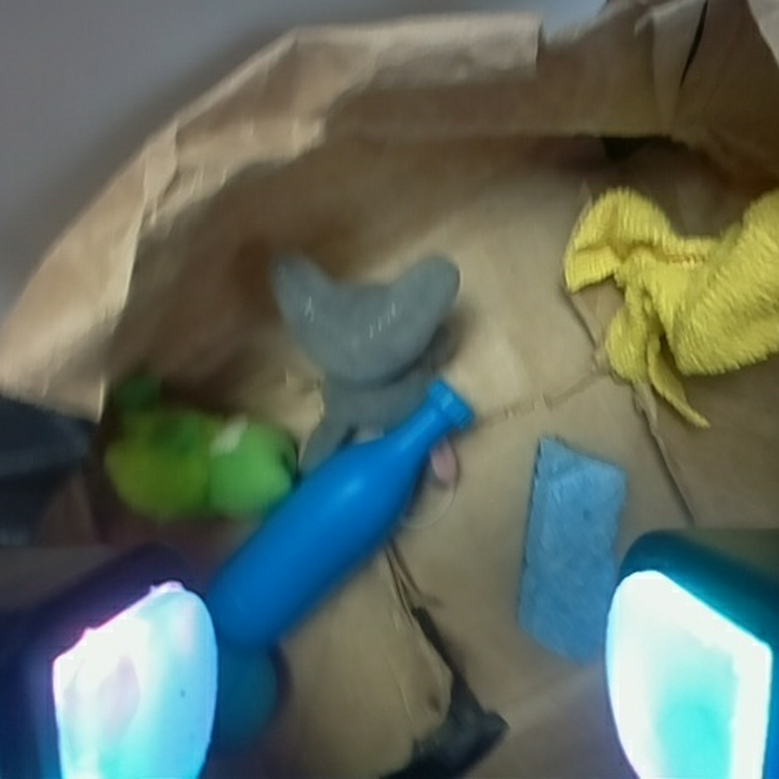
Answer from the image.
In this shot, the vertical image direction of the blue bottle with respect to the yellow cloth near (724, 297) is down.
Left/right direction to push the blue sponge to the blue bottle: left.
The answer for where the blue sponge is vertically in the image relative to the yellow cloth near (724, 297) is down.
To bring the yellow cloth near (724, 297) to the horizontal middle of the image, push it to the left.
